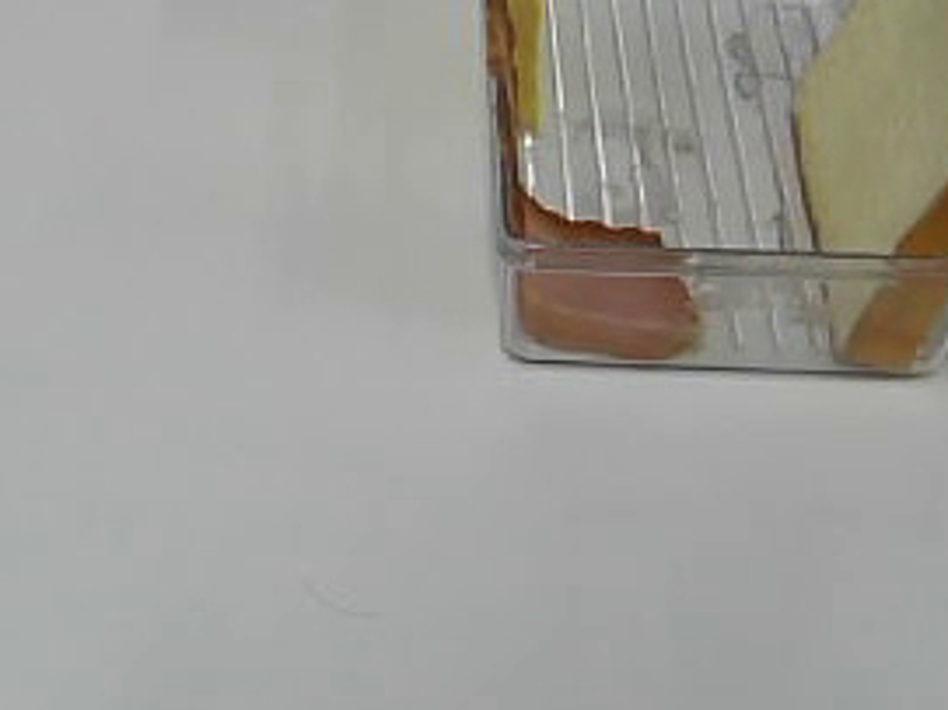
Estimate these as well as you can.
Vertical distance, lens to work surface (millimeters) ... 354
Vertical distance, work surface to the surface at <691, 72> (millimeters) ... 0
